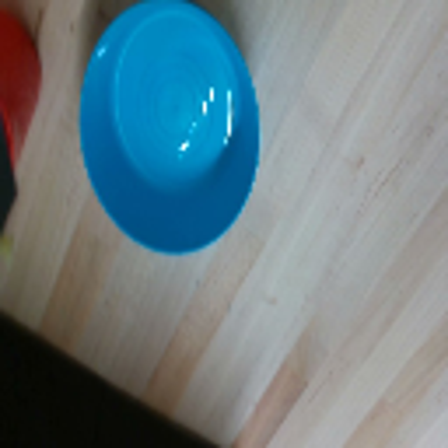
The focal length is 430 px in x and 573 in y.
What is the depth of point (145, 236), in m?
0.33
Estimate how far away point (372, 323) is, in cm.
38.8
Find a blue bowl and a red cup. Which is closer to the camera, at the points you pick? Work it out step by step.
Blue bowl: at (169, 124), depth ≈ 33.9 cm
Red cup: at (15, 71), depth ≈ 30.1 cm
Comparison: 30.1 < 33.9
Closer: red cup
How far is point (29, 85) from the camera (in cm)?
31.8
